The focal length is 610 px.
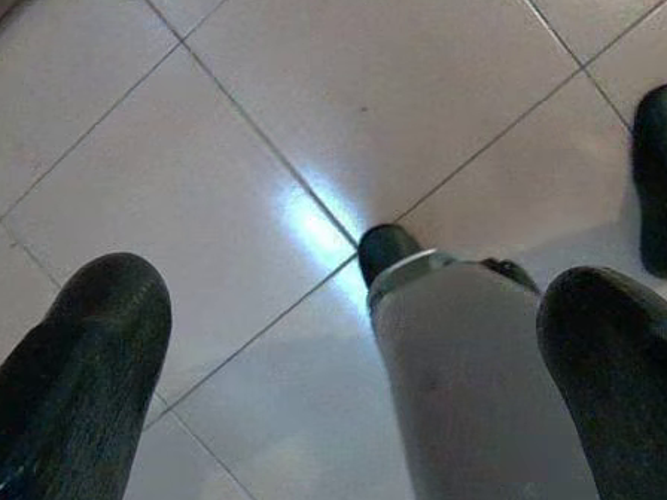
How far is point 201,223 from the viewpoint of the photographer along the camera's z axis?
0.64m

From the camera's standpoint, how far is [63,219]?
0.65 m

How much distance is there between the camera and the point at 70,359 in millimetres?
68

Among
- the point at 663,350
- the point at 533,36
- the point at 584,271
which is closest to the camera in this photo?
the point at 663,350

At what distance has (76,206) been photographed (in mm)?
646

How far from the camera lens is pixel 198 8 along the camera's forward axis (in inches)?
23.82

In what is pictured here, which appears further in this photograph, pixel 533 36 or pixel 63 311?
pixel 533 36

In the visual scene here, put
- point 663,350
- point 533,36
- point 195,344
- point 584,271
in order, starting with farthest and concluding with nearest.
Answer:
point 195,344
point 533,36
point 584,271
point 663,350

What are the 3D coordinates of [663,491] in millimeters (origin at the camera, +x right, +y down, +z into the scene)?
(39, 29, 71)

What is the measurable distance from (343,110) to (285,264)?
0.566 ft

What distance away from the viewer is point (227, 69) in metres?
0.61

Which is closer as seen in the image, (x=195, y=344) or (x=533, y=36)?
(x=533, y=36)

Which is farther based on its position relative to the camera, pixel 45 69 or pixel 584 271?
pixel 45 69

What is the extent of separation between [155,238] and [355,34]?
300 mm

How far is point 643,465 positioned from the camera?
2.94 inches

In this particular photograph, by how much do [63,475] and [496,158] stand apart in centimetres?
60.5

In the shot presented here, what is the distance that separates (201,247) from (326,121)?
19.1 centimetres

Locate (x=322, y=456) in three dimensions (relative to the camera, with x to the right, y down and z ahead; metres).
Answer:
(-0.015, 0.241, 0.691)

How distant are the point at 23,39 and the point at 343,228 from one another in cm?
38.7

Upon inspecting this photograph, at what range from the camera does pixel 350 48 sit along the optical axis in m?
0.61

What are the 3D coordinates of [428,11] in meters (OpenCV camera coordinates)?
(0.092, -0.235, 0.597)

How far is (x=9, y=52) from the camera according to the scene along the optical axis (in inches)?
24.23

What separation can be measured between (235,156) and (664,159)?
43.3 centimetres
